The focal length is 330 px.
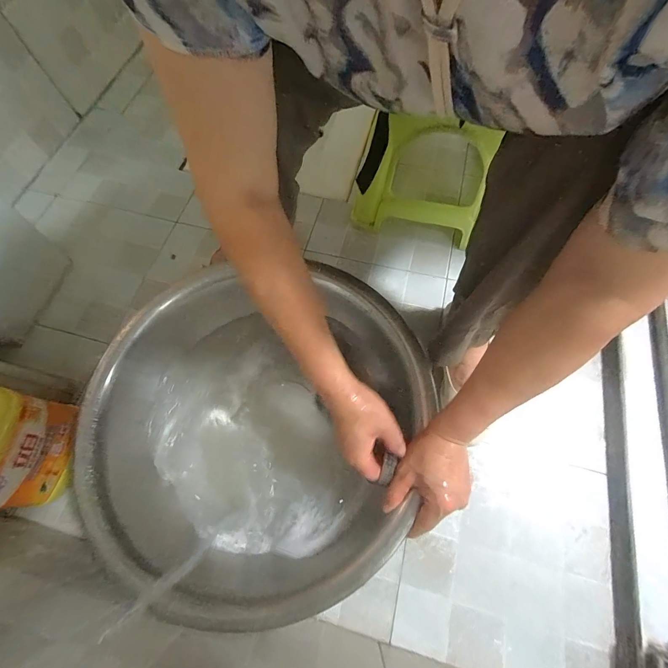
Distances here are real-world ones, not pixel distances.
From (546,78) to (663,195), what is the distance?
0.092 m

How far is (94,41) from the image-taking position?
0.824 meters

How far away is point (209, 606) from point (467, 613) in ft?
1.139

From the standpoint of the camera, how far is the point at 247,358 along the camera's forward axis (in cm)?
57.9

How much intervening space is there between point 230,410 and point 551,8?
557mm

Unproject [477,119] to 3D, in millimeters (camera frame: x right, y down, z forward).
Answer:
(107, -160, 246)

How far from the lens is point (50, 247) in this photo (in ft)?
2.307

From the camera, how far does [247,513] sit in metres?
0.472

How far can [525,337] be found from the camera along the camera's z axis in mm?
295

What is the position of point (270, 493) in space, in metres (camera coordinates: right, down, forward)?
(-0.093, 0.233, 0.482)

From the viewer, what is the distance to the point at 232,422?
0.541 metres

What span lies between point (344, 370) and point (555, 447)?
1.534 feet

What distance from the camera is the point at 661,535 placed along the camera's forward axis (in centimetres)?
46.0

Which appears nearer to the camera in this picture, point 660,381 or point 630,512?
point 630,512

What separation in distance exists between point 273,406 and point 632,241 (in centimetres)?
49.2

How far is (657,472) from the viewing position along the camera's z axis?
491 millimetres

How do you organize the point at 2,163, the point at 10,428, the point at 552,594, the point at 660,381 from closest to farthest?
1. the point at 10,428
2. the point at 552,594
3. the point at 660,381
4. the point at 2,163

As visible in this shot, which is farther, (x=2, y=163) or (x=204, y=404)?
(x=2, y=163)

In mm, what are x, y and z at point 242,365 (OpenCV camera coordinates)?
(-160, 55, 575)

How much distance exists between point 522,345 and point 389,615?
42.3 centimetres

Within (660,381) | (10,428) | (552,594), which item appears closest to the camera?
(10,428)

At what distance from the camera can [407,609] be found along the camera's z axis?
1.510 ft

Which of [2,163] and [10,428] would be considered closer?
[10,428]
